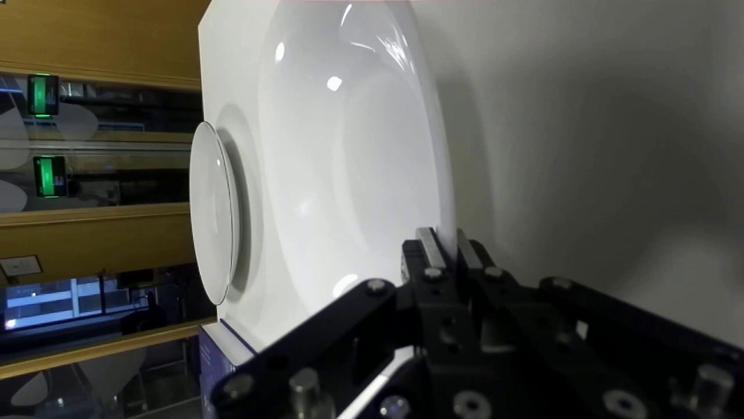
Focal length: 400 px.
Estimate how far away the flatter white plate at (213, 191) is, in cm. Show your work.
True span ≈ 24.1 cm
Opposite edges: (209, 124), (220, 302)
Span in pixels = sqrt((220 - 209)^2 + (302 - 124)^2) = 178 px
Depth = focal length * true span / span in pixels = 400 * 24.1 / 178 = 54.2 cm
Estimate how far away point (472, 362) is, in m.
0.08
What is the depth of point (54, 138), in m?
2.69
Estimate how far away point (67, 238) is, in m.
2.89
